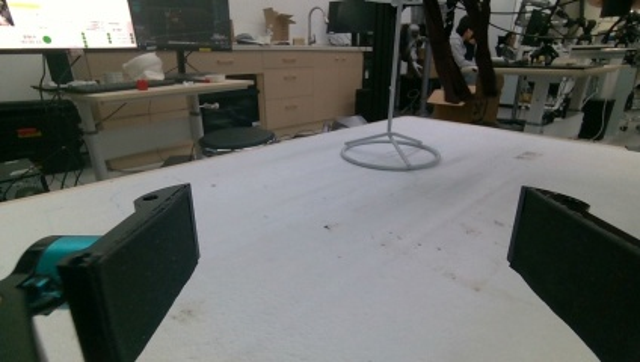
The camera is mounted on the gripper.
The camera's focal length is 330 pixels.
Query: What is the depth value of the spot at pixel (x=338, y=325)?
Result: Approx. 17.6 centimeters
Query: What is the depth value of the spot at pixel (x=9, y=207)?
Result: Approx. 31.3 centimeters
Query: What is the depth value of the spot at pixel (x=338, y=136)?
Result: Approx. 56.6 centimeters
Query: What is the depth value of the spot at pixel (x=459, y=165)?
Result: Approx. 42.3 centimeters
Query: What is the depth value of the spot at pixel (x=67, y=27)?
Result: Approx. 135.0 centimeters
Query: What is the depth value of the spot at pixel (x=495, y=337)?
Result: Approx. 16.7 centimeters
